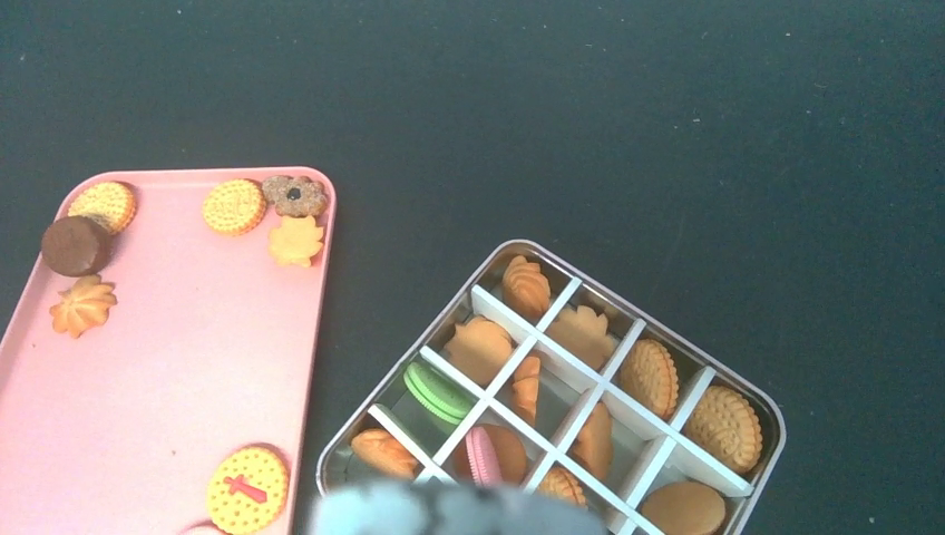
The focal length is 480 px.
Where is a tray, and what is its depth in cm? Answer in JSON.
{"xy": [658, 457], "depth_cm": 24.3}
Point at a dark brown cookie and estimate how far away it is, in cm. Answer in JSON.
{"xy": [77, 239], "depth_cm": 34.4}
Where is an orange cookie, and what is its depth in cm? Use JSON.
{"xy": [723, 426], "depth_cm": 25.6}
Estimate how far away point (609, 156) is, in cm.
38.1
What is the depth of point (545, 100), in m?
0.41
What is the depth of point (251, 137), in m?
0.41
